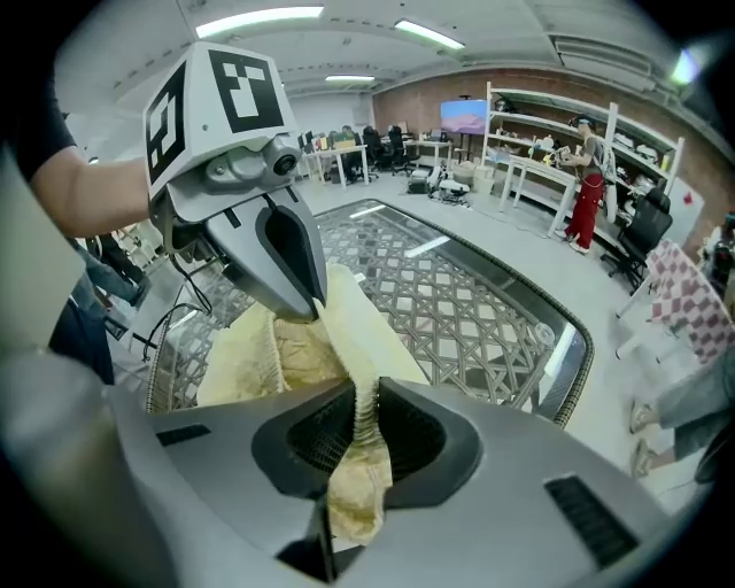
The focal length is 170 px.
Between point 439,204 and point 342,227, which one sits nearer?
point 342,227

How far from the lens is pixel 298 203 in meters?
0.140

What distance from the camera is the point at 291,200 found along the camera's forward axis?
0.133 meters

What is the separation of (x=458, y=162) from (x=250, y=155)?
4.585m

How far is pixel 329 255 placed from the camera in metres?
0.340

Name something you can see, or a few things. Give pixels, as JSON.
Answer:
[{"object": "pants", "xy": [366, 471]}]

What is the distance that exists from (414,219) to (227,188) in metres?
0.372

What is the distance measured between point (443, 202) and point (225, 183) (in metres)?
2.634

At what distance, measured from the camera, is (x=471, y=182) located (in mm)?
2377

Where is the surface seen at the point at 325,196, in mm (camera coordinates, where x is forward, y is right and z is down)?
(2837, -795, -1760)

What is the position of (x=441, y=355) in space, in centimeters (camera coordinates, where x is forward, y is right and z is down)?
(18.0, 8.0, 6.8)

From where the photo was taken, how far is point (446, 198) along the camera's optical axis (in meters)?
2.100

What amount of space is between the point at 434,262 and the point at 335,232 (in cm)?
24.2

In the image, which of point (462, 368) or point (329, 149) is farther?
point (329, 149)

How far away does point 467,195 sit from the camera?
90.52 inches

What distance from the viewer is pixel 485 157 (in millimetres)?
2318

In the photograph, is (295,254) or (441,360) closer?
(295,254)

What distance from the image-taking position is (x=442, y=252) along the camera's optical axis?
0.977 ft
